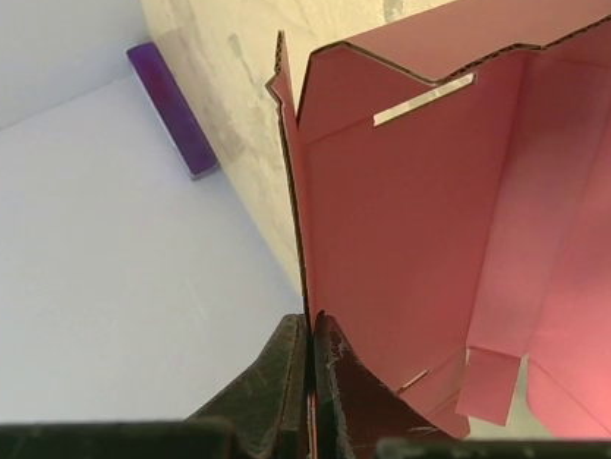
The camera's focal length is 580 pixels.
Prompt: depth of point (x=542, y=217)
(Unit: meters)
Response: About 0.179 meters

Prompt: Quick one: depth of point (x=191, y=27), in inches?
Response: About 21.6 inches

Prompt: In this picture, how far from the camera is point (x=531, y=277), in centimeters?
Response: About 19.3 centimeters

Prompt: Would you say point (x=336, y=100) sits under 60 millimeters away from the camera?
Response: No

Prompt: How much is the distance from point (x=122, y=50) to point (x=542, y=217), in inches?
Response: About 28.8 inches

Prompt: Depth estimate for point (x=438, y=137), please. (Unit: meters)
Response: About 0.147 meters

